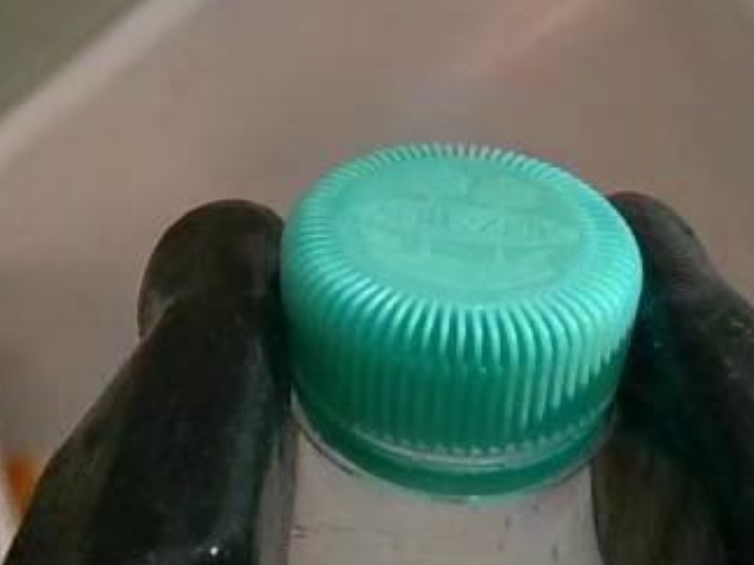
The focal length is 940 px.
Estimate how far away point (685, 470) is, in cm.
6.4
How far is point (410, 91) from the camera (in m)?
0.24
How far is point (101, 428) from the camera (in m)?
0.07
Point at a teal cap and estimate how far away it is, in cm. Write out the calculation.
Location: (461, 273)
Edges: (289, 320), (634, 320)
Apparent span = 634 - 289 = 345 px
True span ≈ 2.7 cm
Distance from the camera = focal length · true span / apparent span = 940 · 2.7 / 345 = 7.4 cm
